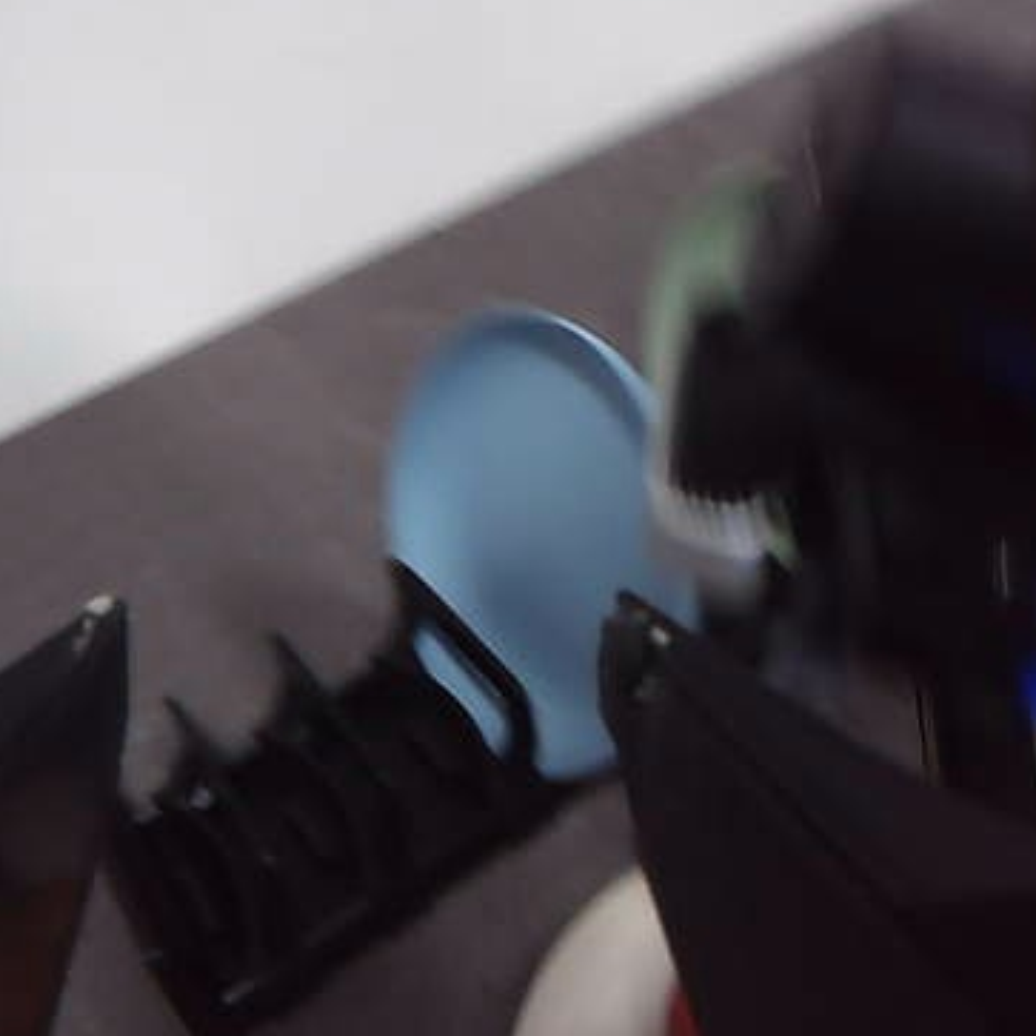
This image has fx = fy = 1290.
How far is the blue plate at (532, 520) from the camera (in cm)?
55.3
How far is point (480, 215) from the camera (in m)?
0.975
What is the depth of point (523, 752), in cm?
54.3
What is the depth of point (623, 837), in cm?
54.7
